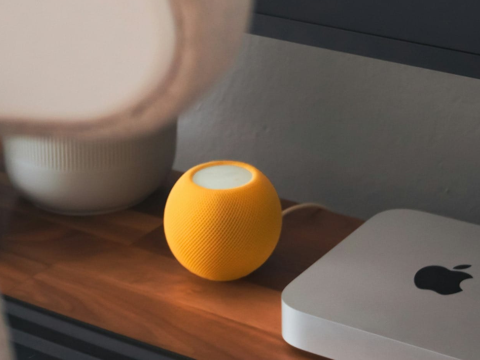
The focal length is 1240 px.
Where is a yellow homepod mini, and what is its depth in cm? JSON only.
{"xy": [222, 220], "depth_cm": 99.5}
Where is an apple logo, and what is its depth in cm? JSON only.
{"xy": [441, 279], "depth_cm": 97.9}
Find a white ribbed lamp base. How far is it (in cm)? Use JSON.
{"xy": [89, 171], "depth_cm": 109.3}
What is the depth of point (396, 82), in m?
1.18
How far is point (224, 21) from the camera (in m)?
0.45
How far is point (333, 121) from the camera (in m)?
1.22
